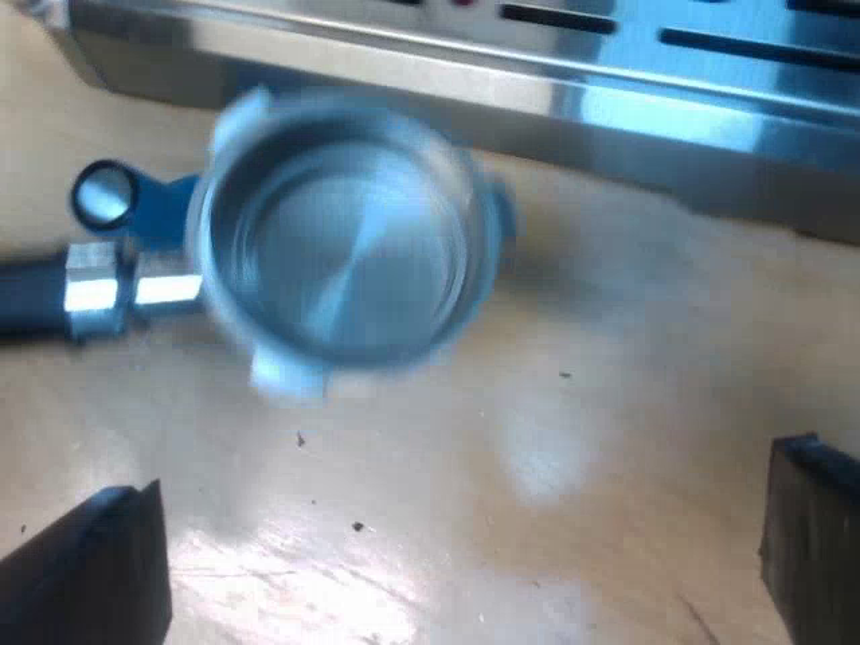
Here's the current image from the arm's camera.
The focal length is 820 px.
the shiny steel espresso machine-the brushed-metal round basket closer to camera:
The brushed-metal round basket
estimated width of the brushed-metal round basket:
2.4 inches
